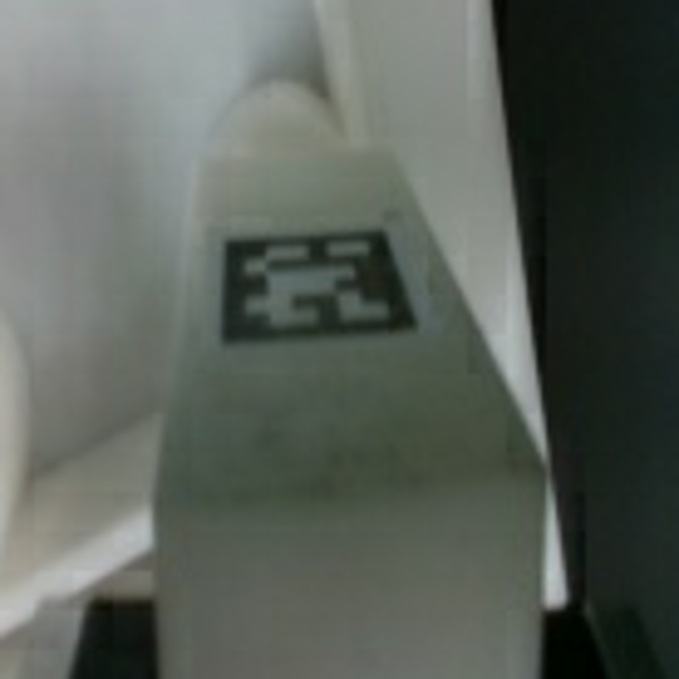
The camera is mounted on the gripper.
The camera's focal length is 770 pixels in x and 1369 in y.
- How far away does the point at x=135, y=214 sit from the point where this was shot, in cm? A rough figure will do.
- 14 centimeters
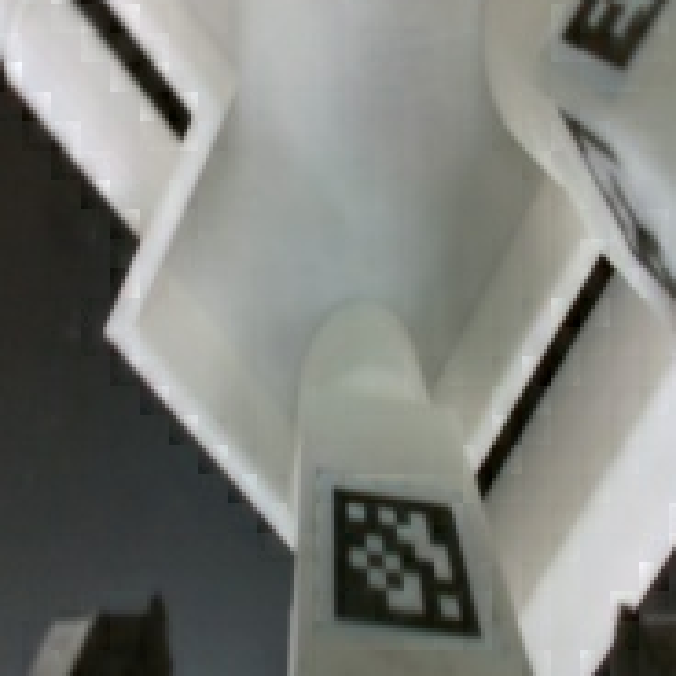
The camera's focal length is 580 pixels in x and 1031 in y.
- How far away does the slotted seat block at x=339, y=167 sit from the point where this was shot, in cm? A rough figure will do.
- 14 centimeters
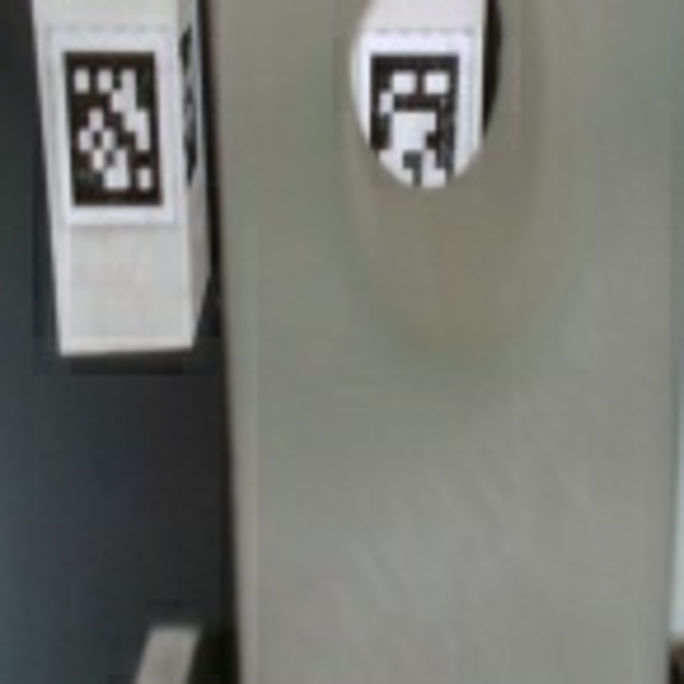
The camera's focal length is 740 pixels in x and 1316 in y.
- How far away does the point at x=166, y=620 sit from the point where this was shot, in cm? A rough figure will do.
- 23 centimeters
